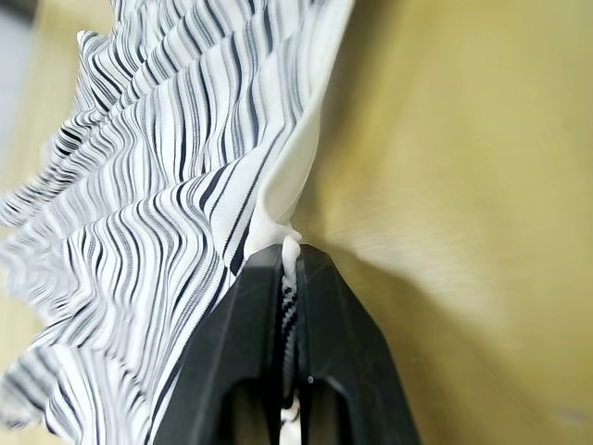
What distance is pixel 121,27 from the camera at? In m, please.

0.215 meters

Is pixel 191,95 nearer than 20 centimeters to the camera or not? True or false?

true

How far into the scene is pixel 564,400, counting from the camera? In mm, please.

61 millimeters

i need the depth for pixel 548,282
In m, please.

0.063 meters

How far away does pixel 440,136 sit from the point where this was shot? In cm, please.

7.8 centimeters

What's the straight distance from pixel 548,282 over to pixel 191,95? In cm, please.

15.7 centimeters

